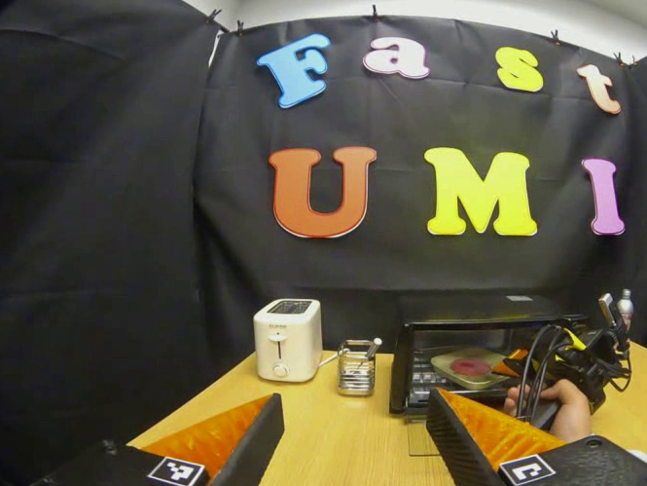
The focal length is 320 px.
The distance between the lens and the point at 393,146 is 84.6cm.
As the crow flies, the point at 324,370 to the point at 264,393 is 15.5cm.
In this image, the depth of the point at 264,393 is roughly 50.4cm.
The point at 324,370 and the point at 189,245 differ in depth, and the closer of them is the point at 324,370.
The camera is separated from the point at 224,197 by 86.1cm.
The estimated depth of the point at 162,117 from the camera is 71.7cm.
